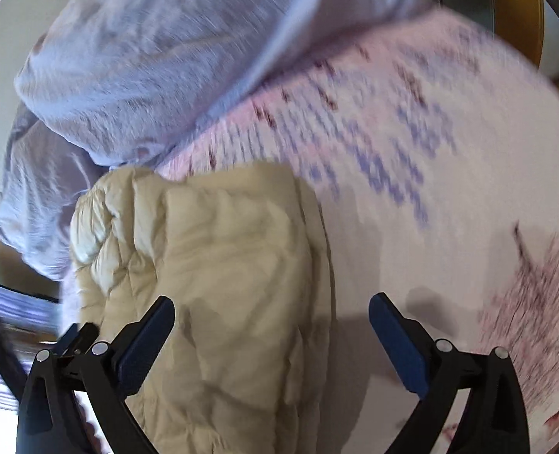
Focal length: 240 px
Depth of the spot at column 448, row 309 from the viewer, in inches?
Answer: 4.8 in
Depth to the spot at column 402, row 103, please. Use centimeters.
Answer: 18.0 cm
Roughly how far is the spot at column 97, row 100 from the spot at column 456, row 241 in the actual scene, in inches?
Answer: 16.4 in
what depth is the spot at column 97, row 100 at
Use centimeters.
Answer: 21.4 cm
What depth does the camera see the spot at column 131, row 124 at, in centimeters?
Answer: 26.0 cm
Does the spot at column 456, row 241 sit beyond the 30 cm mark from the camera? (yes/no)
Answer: no
